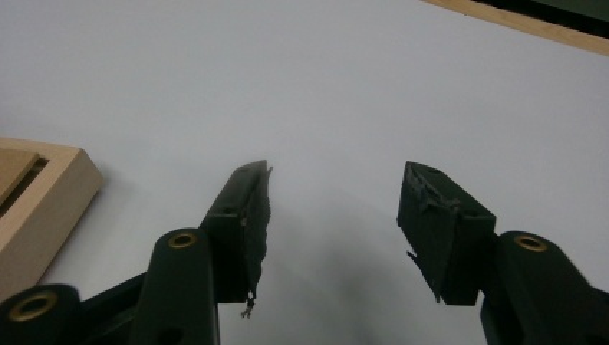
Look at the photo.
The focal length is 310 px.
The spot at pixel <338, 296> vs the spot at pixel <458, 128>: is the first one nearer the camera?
yes
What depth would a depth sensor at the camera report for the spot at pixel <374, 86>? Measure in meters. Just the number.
0.237
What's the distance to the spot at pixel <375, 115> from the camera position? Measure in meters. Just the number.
0.218
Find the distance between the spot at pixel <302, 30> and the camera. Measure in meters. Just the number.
0.280
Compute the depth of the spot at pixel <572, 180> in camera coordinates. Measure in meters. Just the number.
0.197
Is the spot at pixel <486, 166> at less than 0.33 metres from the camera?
yes
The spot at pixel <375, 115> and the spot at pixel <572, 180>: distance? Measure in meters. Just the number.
0.131
